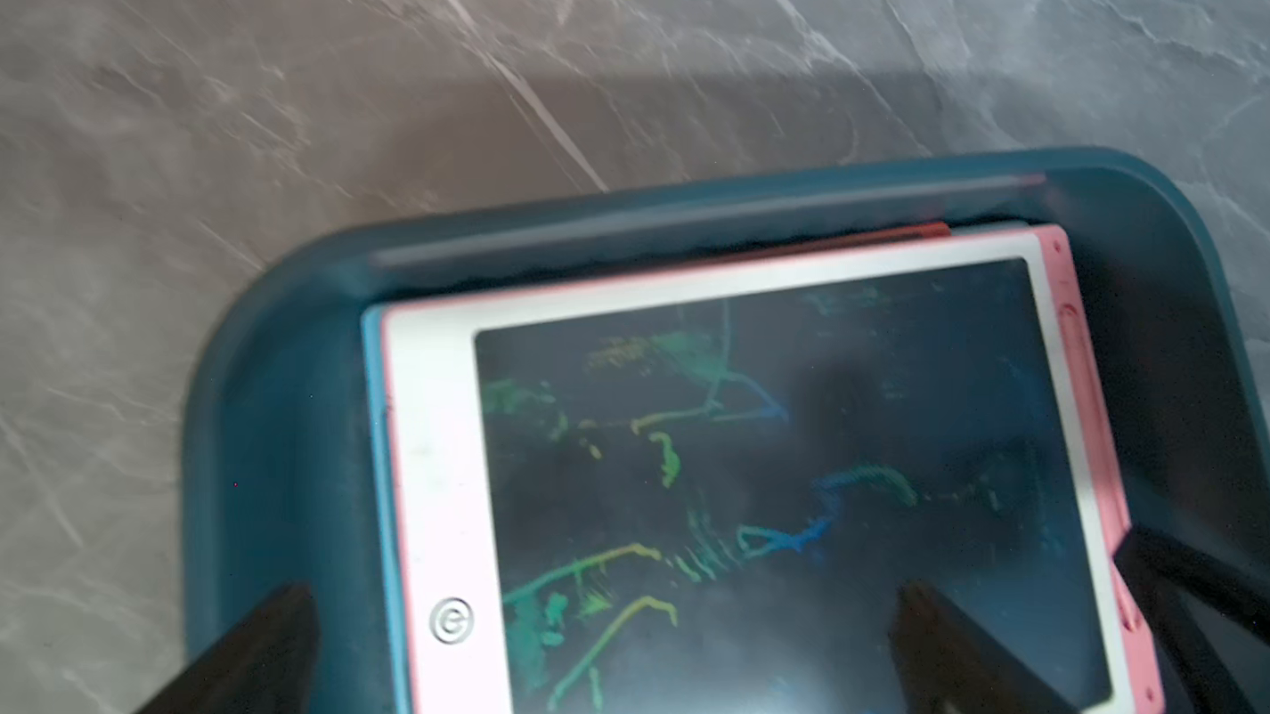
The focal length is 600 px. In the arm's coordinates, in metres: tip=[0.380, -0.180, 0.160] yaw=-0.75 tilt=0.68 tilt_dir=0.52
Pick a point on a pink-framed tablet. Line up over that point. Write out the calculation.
Pink-framed tablet: at (687, 454)
Spot straight below the gripper: (528, 497)
Gap right in the picture ≈ 0.057 m
Gap up in the picture ≈ 0.012 m
Picture right, in the arm's axes = (cos(yaw), sin(yaw)) = (cos(-0.75), sin(-0.75)) = (0.732, -0.682)
Picture up, in the arm's axes = (-sin(yaw), cos(yaw)) = (0.682, 0.732)
Move = gap right · picture right + gap up · picture up = 0.057 · (0.732, -0.682) + 0.012 · (0.682, 0.732) = (0.050, -0.030) m
New position = tip + move = (0.380, -0.180) + (0.050, -0.030) = (0.430, -0.210) m
Distance to move = √(0.050² + (-0.030)²) = 0.058 m
Lined up before the move (within 0.02 m)? 0.058 ≥ 0.02, so no
